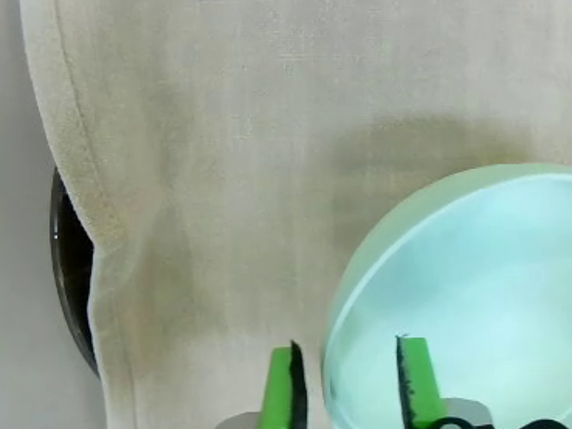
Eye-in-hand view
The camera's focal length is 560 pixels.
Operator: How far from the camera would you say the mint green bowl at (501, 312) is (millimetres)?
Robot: In this image, the depth of the mint green bowl at (501, 312) is roughly 189 millimetres.
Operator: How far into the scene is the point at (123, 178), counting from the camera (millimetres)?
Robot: Measured from the camera, the point at (123, 178) is 179 millimetres away.
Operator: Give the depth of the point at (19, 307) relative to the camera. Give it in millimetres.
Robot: Looking through the camera, the point at (19, 307) is about 194 millimetres away.
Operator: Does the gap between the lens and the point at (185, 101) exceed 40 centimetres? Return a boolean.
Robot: false
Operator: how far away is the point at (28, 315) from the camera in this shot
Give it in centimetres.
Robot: The distance between the lens and the point at (28, 315) is 19.5 centimetres.
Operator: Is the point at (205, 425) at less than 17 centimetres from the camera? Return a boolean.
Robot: false
